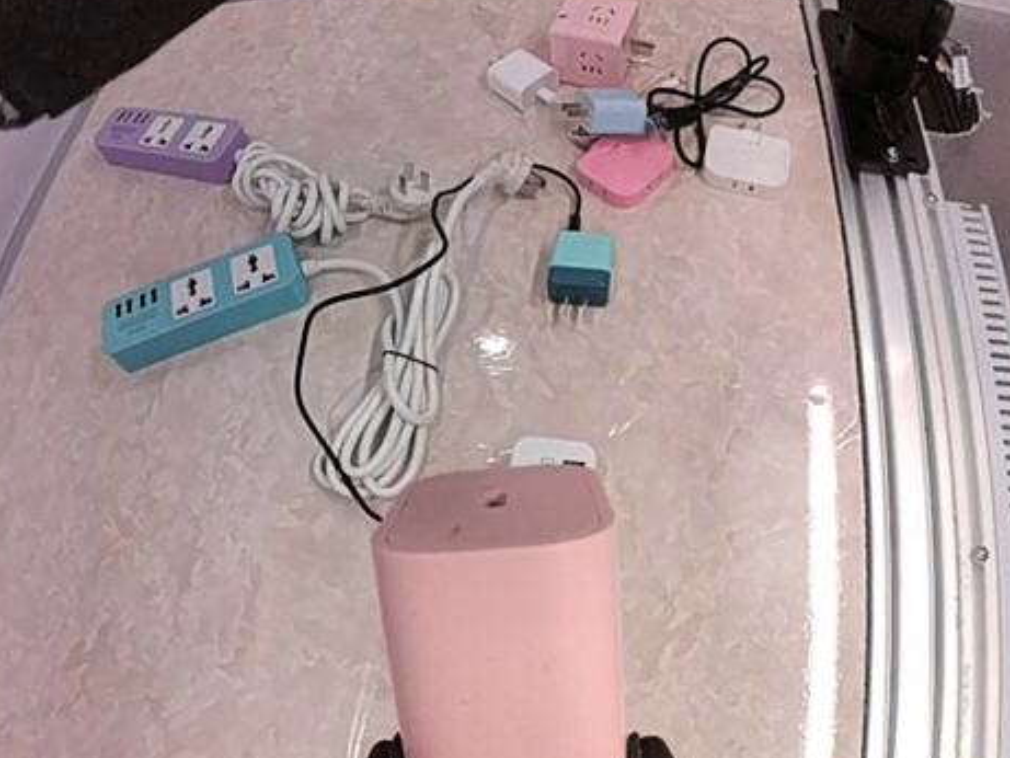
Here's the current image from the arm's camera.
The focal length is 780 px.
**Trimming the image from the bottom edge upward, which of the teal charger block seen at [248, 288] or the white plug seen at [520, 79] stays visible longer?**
the white plug

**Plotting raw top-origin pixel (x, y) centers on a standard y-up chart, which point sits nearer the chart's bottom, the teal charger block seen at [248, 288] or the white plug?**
the white plug

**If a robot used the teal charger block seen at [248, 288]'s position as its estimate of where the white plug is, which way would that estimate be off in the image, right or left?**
left

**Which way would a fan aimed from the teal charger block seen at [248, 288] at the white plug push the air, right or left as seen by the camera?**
right

